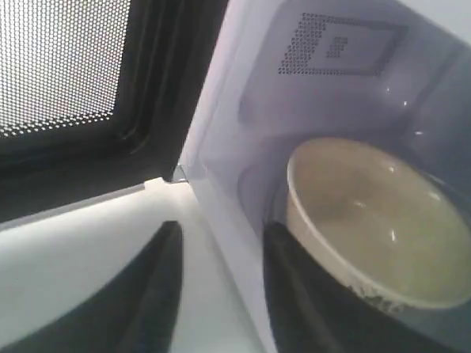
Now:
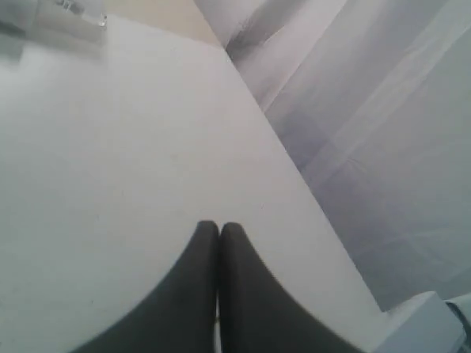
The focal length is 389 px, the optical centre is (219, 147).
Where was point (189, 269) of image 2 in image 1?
on the gripper
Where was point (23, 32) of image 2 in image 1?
out of view
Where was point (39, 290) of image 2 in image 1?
out of view
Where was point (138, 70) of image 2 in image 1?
out of view
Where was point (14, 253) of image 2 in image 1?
out of view
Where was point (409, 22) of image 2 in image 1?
out of view
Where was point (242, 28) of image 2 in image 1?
out of view
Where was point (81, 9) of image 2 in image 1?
out of view
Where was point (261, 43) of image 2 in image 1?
out of view
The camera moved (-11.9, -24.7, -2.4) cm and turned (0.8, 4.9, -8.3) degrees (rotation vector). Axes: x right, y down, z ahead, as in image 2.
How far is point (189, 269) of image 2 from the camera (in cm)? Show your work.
In image 1: it moves with the camera, so can't triangulate
Depth by eye ≈ 8.7 cm
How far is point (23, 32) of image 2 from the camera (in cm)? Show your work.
In image 1: out of view, so can't triangulate
Depth by eye ≈ 67.5 cm
